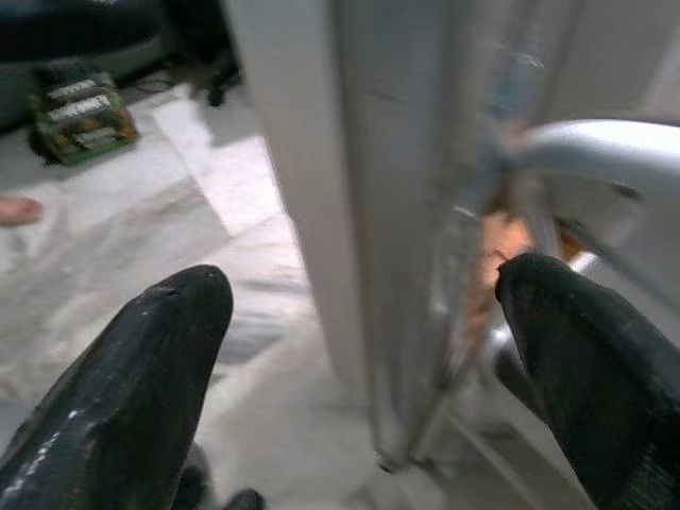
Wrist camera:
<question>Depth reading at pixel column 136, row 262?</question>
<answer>1.014 m</answer>
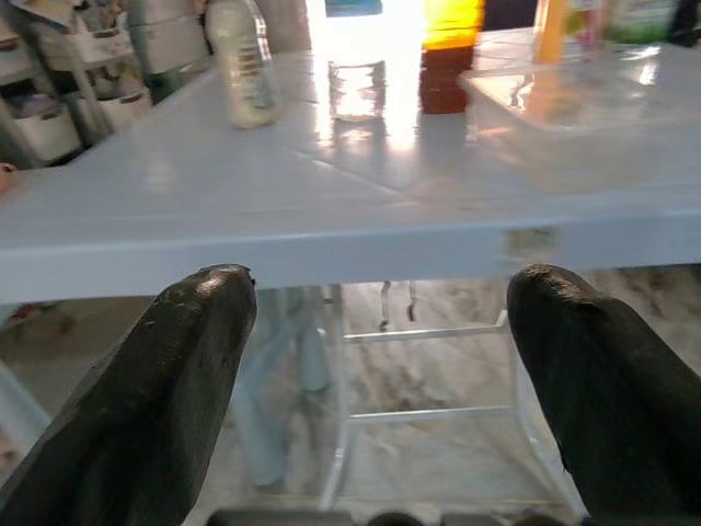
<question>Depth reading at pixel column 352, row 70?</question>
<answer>0.420 m</answer>
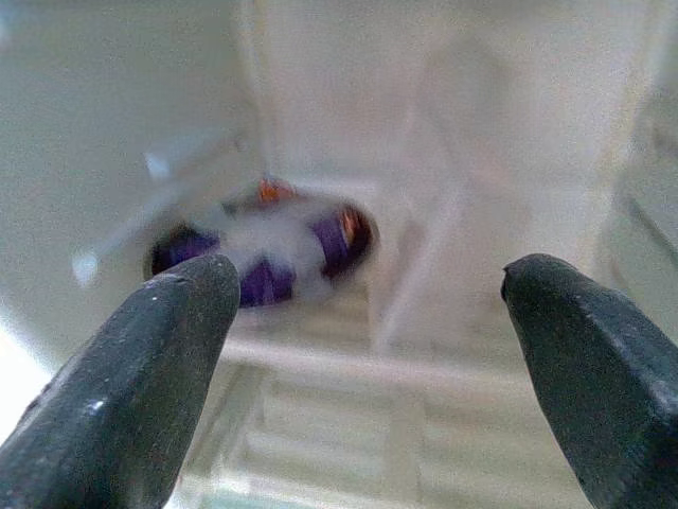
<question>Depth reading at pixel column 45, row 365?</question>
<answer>0.229 m</answer>
